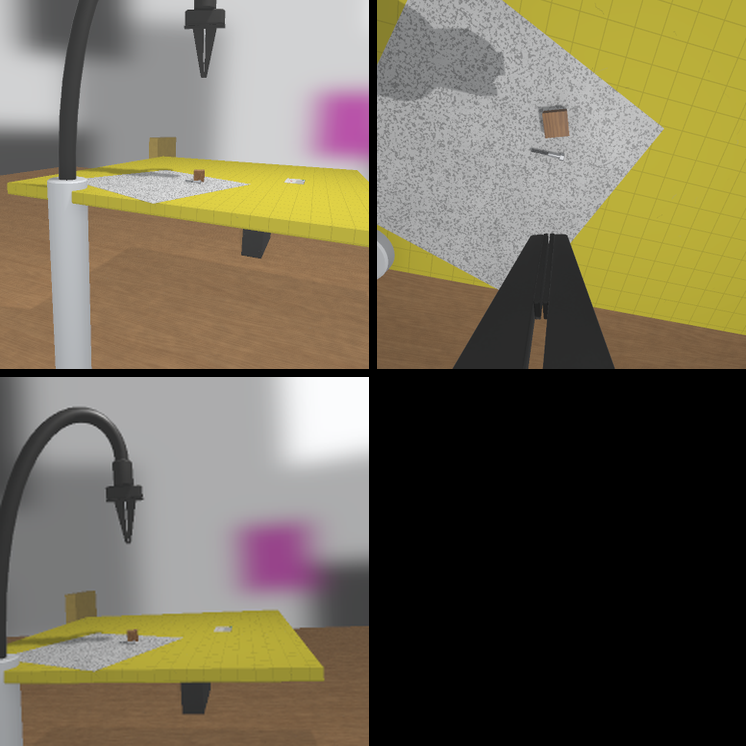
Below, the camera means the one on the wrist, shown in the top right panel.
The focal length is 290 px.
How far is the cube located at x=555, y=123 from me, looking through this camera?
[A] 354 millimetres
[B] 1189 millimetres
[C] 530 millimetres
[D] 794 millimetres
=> A
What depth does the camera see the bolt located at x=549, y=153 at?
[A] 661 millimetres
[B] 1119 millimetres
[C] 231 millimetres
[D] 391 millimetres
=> D
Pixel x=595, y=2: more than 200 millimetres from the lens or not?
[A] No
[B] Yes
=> B
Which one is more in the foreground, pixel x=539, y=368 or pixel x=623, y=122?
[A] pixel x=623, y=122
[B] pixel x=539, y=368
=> A
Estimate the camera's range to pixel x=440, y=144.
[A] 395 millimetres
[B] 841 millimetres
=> A
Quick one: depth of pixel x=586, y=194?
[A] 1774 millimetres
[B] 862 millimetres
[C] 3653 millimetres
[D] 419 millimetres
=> D
